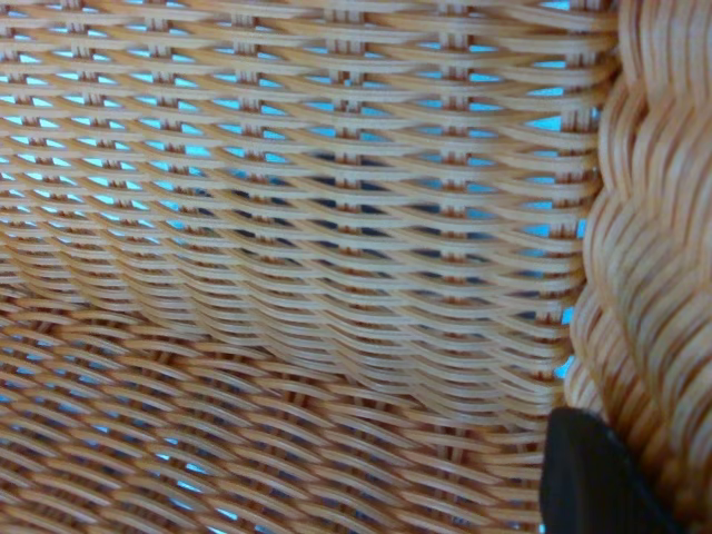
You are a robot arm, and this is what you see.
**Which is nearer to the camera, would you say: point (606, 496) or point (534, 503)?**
Point (606, 496).

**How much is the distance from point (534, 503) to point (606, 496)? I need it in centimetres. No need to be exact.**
10 cm.

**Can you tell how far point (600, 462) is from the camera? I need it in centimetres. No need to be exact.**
10 cm.

